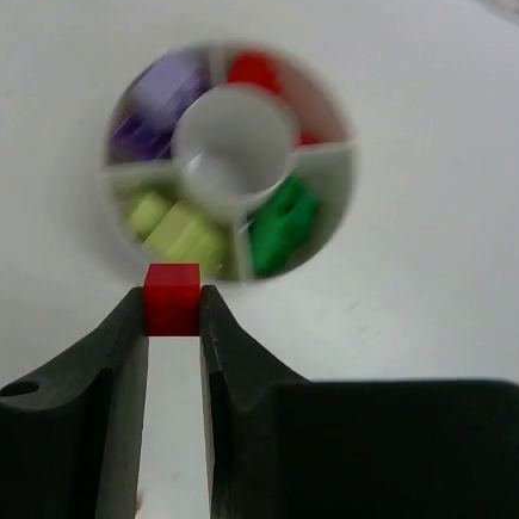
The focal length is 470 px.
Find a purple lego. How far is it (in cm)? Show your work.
Position in the image: (172, 84)
Edges: (144, 117), (195, 59)
Apparent size = sqrt((195 - 144)**2 + (117 - 59)**2) = 77 px
Physical size ~ 4.3 cm
Distance from the camera = focal length * physical size / apparent size = 470 * 4.3 / 77 = 26.2 cm
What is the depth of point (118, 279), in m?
0.346
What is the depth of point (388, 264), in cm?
35.4
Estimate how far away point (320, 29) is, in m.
0.385
